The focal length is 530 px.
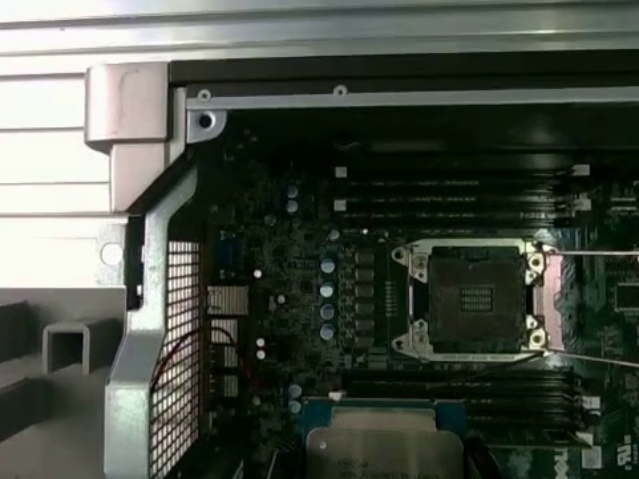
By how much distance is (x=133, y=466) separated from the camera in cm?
18.7

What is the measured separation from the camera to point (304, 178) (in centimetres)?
33.0

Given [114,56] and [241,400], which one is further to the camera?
[114,56]

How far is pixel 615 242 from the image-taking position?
32.0cm

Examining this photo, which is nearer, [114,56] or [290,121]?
[290,121]

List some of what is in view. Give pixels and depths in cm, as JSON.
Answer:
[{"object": "cpu", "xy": [383, 469], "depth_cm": 13.5}]

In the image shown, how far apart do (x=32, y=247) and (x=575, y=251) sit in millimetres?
361

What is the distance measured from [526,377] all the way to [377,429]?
21.8 cm

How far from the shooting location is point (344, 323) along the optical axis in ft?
1.080

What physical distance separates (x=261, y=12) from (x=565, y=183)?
0.752ft

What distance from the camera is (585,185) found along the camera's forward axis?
0.307 metres

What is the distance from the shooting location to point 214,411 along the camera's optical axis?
0.315 m

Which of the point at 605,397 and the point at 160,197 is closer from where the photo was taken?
the point at 160,197

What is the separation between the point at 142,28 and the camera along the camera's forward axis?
36.4 cm

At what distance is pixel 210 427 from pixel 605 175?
27.9cm

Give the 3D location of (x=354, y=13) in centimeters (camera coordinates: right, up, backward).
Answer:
(2.4, 15.5, -35.5)

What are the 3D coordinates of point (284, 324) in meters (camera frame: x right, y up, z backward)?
(-0.022, -0.053, -0.332)

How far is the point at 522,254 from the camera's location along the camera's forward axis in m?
0.321
